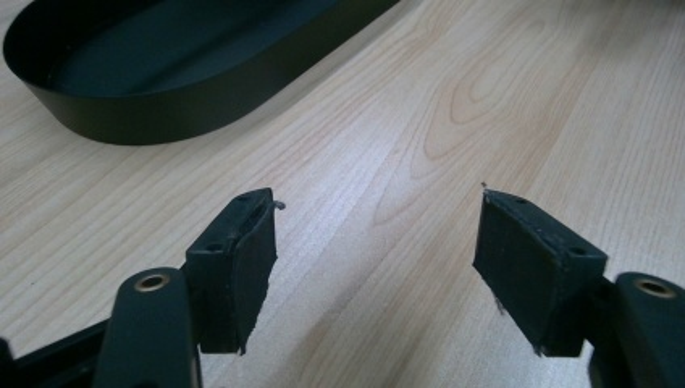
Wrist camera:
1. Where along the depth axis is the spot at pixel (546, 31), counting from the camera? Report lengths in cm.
23.3 centimeters
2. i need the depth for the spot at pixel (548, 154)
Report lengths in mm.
170 millimeters
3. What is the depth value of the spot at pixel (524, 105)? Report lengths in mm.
191 millimeters
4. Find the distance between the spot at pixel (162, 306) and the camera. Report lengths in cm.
6.0 centimeters
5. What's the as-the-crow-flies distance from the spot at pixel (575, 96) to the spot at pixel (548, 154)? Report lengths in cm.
5.2 centimeters
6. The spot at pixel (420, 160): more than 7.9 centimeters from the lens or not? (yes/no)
yes
